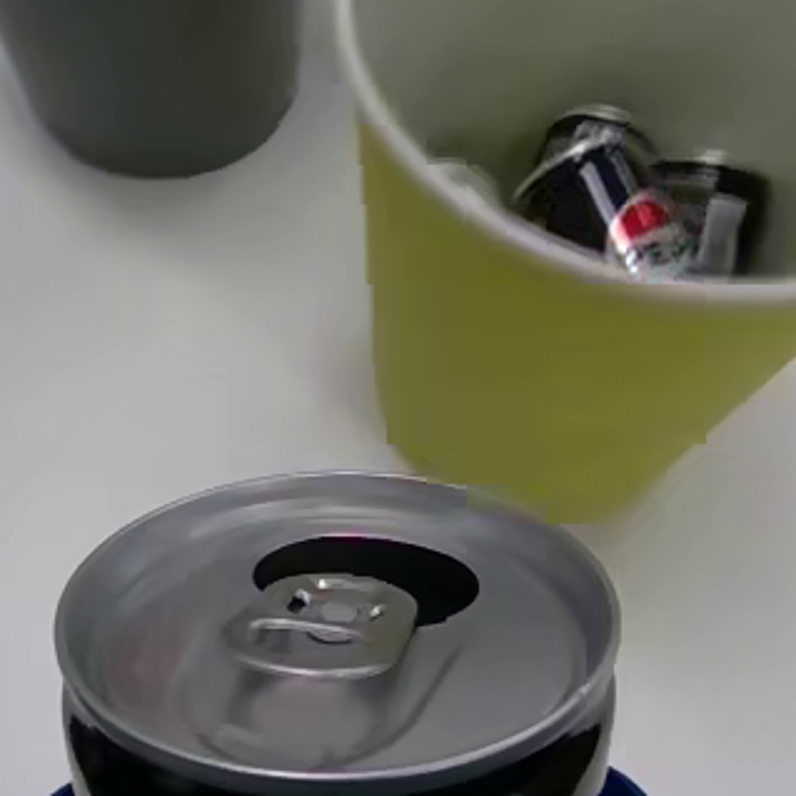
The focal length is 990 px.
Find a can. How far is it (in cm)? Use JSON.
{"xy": [722, 213], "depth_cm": 40.4}
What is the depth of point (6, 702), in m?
0.413
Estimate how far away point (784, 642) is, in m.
0.443
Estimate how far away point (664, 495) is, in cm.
47.3
